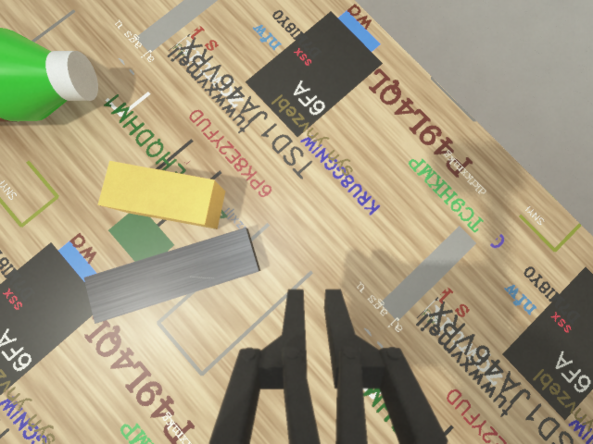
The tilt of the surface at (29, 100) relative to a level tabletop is 74 degrees.
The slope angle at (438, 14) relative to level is 90 degrees.
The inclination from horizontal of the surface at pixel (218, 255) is 0 degrees.
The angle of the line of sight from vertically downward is 7 degrees.
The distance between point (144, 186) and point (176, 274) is 2.4 in.
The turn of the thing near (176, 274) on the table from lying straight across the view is 18 degrees.
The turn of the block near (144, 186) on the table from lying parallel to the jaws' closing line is 10 degrees.
